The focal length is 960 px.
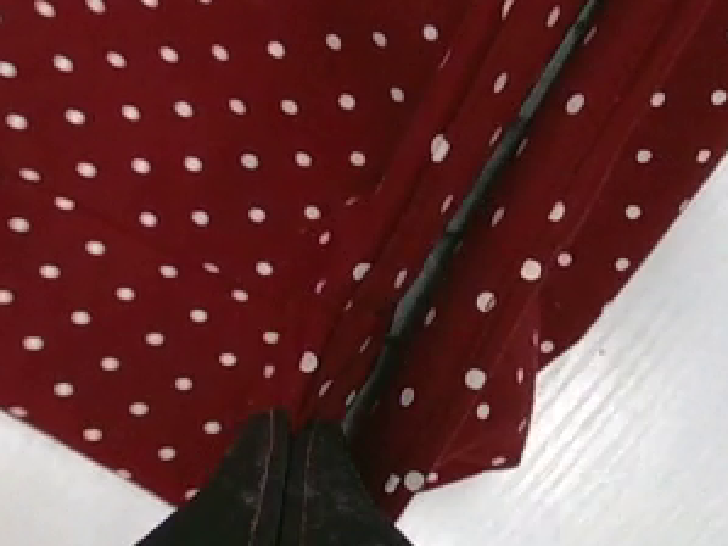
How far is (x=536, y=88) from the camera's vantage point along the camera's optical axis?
0.20 metres

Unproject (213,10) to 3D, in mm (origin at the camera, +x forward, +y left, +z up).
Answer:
(201, 32, 54)

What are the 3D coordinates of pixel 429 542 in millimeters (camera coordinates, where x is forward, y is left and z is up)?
(228, -16, -65)

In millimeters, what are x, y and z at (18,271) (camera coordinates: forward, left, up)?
(213, 78, 0)

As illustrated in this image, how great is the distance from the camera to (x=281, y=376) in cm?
20.9

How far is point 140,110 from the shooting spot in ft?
0.68

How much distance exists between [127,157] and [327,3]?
0.05 meters

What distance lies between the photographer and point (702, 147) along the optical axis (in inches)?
7.97

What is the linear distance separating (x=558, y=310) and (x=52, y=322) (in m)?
0.11

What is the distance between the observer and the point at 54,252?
21.3cm

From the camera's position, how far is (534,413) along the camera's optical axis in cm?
22.3

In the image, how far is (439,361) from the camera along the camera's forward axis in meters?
0.20

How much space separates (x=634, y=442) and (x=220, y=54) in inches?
5.08

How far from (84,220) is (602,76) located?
4.54 inches

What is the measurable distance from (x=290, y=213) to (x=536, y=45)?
62 millimetres

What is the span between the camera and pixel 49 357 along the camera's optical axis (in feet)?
0.71

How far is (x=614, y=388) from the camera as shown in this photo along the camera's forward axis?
0.730 ft

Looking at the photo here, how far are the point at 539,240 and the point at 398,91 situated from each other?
43mm
